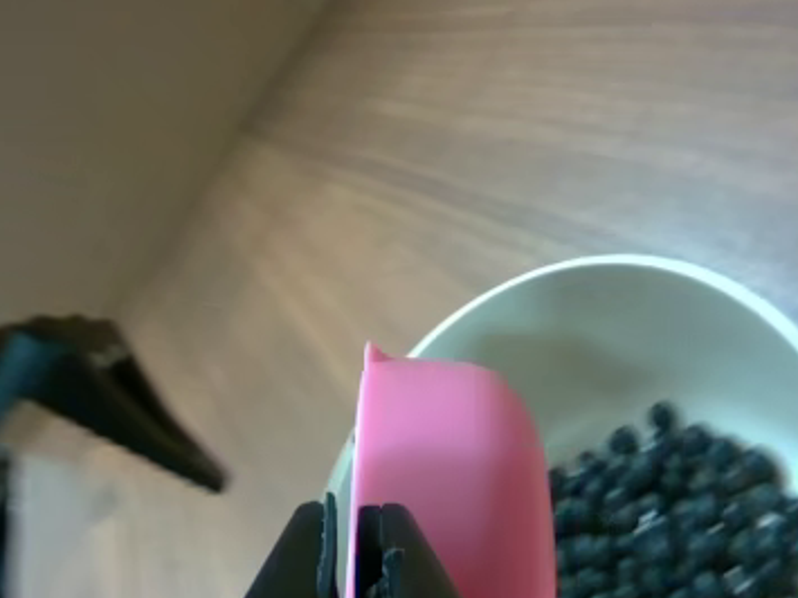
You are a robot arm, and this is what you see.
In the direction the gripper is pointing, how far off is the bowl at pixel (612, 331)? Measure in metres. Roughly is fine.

0.13 m

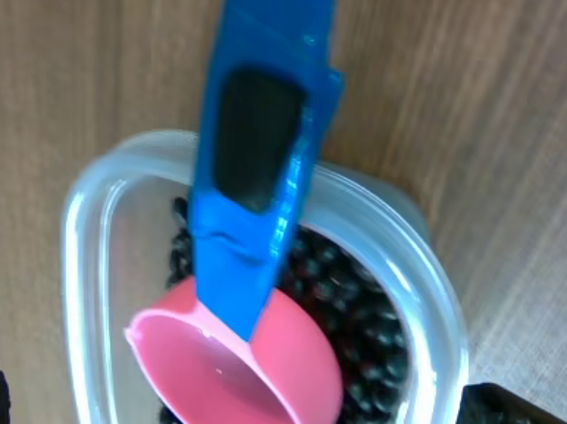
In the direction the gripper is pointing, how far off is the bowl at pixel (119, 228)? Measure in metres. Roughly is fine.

0.07 m

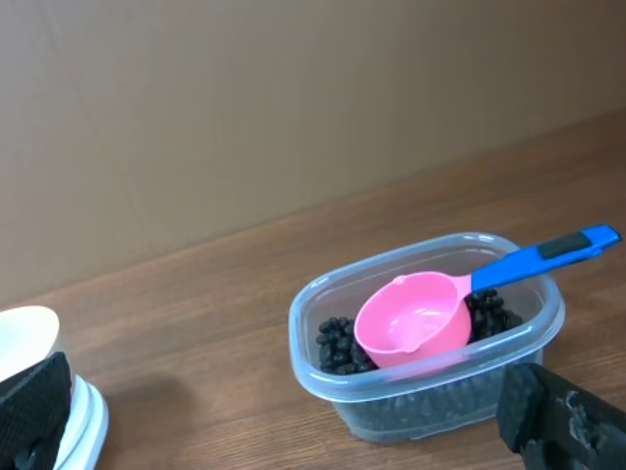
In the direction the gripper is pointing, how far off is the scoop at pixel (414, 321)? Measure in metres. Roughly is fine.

0.18 m

